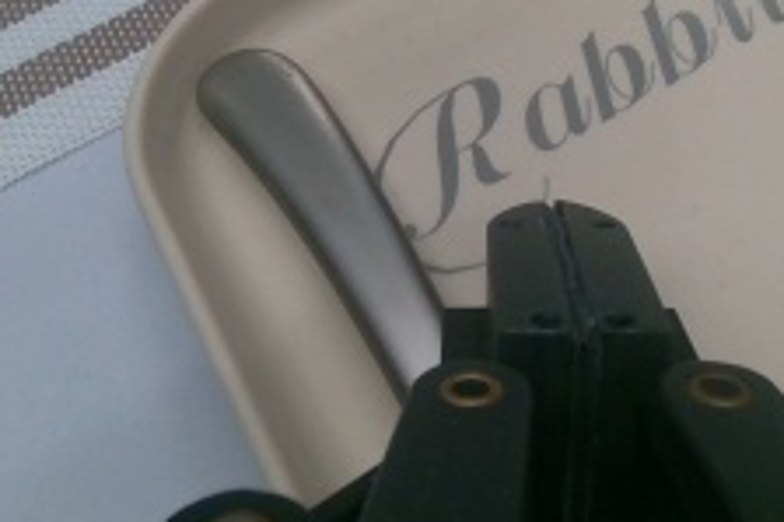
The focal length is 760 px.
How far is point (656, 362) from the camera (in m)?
0.075
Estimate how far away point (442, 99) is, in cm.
13.3
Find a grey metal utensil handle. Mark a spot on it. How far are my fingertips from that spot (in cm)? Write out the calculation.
Where the fingertips would meet: pixel (538, 273), depth: about 11.4 cm
Grey metal utensil handle: pixel (264, 106), depth: about 12.9 cm
Forward = object depth - fingertip depth = 12.9 - 11.4 = 1.5 cm
Right of the fingertips: about -4.5 cm
Down from the fingertips: about -2.7 cm
Straight-line distance = sqrt(forward^2 + right^2 + down^2) = sqrt(1.5^2 + (-4.5)^2 + (-2.7)^2) = 5.5 cm
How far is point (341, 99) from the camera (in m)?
0.135
